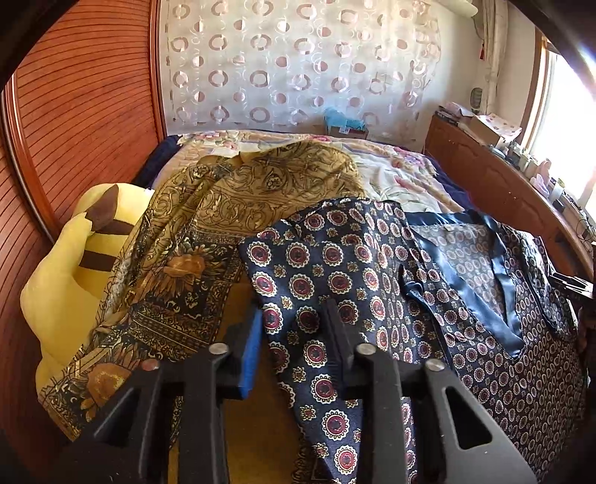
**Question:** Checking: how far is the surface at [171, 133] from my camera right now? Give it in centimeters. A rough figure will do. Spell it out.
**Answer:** one hundred fifty-six centimetres

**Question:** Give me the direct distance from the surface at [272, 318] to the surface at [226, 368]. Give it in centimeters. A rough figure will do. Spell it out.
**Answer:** four centimetres

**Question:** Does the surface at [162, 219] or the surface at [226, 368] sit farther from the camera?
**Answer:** the surface at [162, 219]

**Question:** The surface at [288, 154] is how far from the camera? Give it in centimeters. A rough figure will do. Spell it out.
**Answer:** twenty centimetres

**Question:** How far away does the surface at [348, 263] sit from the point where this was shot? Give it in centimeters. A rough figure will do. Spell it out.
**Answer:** thirteen centimetres

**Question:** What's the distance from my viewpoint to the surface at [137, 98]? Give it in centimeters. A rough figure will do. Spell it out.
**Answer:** fifty-four centimetres

